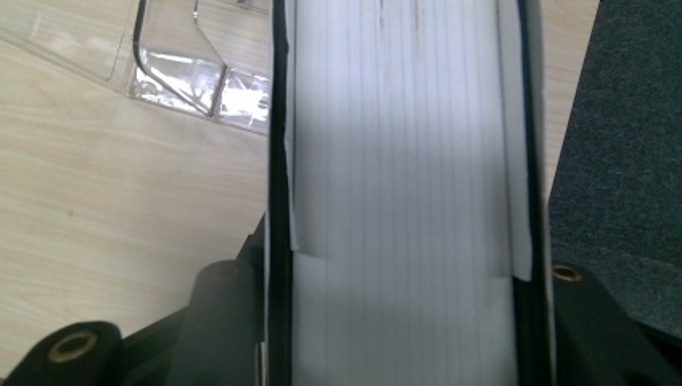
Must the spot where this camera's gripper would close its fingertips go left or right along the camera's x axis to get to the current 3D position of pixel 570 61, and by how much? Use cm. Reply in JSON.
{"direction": "right", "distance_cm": 19.0}

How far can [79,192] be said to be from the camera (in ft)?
0.97

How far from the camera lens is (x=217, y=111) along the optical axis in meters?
0.30

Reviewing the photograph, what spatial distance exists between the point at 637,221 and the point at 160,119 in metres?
1.21

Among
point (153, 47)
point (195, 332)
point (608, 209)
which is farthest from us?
point (608, 209)

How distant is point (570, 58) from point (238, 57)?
28.6 cm

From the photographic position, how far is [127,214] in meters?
0.30

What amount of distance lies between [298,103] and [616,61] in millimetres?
1243

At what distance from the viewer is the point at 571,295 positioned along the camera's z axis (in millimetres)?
65

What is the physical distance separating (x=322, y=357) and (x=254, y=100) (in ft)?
0.87

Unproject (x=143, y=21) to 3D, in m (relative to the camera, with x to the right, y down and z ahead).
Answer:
(-0.166, -0.144, 0.293)

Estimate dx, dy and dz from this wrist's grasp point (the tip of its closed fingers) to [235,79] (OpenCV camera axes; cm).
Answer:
(-9.8, -10.2, 18.4)

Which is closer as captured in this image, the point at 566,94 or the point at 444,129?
the point at 444,129

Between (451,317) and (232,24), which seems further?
(232,24)

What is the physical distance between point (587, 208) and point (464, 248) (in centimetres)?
113.1

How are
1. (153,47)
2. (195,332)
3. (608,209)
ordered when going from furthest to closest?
(608,209), (153,47), (195,332)

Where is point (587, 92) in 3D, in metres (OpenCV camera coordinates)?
(0.690, -0.279, 0.968)

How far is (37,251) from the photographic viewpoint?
298mm

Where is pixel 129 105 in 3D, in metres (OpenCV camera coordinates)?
(-0.180, -0.074, 0.296)

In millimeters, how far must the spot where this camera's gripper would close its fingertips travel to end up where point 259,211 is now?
203

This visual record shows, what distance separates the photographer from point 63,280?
11.74 inches

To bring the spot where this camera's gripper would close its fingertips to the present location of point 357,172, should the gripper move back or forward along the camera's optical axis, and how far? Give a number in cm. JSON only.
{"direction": "back", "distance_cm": 4.7}

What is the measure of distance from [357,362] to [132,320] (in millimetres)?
308

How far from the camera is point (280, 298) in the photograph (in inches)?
2.60

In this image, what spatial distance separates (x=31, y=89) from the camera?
0.29 metres

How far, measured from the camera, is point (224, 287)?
2.71 inches

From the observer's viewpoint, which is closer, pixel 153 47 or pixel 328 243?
pixel 328 243
